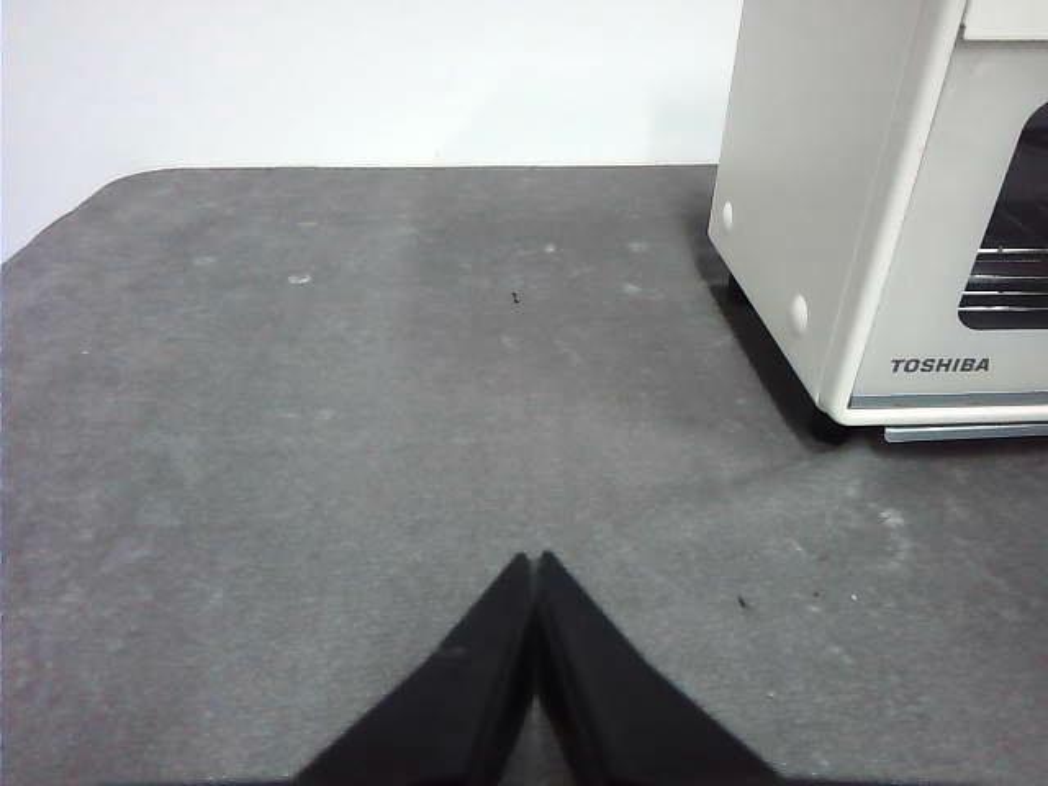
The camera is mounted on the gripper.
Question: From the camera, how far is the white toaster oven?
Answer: Roughly 267mm from the viewpoint.

